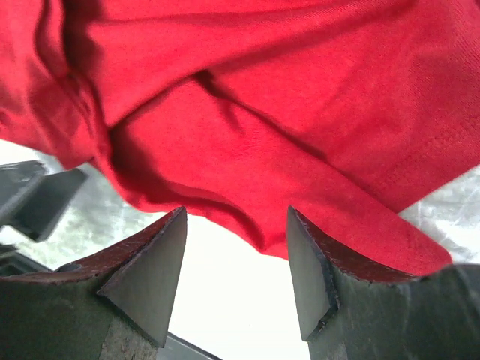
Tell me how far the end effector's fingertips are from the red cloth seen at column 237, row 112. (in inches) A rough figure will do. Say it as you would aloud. three inches
